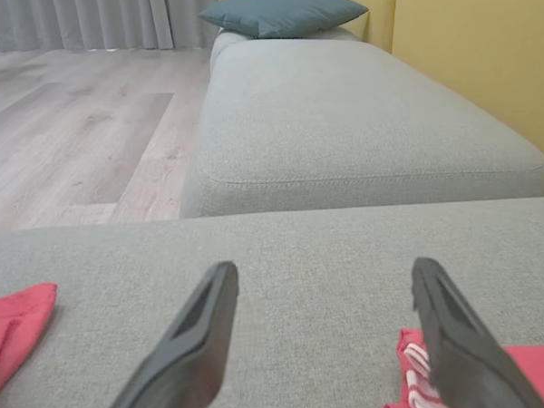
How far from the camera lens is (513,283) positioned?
0.297 metres

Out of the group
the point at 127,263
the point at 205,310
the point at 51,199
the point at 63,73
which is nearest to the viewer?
the point at 205,310

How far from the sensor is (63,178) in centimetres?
144.8

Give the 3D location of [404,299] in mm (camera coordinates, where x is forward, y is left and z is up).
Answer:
(292, -91, -65)

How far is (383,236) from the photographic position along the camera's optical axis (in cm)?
37.5

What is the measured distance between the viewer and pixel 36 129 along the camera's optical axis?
1894 millimetres

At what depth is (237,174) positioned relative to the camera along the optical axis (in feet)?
1.996

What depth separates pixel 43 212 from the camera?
125.6 centimetres

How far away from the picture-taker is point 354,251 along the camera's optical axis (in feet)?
1.159

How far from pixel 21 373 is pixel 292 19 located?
1.533m

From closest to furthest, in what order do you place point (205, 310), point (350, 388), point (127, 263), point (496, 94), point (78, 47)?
point (205, 310) → point (350, 388) → point (127, 263) → point (496, 94) → point (78, 47)

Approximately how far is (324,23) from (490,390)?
1.744 metres

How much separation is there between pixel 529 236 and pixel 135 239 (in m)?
0.343

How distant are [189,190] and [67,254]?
0.270 metres

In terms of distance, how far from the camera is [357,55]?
4.078 ft

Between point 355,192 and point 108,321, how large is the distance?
380mm

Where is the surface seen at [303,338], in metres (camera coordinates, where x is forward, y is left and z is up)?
(0.266, -0.019, -0.083)

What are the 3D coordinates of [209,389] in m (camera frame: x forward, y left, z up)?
(0.083, 0.012, -0.035)

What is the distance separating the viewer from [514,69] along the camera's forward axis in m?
0.796

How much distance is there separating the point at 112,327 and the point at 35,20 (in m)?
3.869

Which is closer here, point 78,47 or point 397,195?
point 397,195

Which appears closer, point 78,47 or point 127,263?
point 127,263

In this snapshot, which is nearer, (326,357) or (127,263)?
(326,357)
